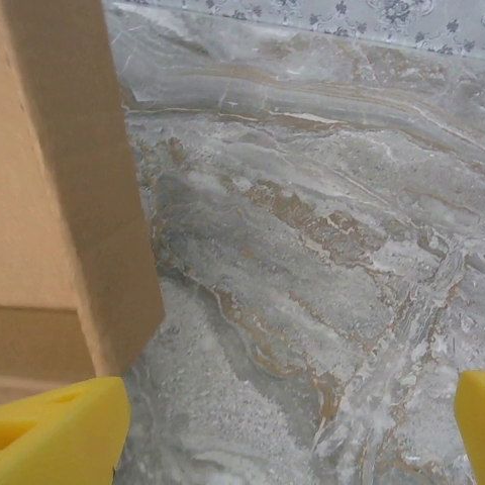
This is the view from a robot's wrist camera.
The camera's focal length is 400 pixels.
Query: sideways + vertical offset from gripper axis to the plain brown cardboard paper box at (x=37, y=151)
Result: Go 8.3 cm to the left and 4.4 cm up.
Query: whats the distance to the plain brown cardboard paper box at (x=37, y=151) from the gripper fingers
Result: It's 11.2 cm.
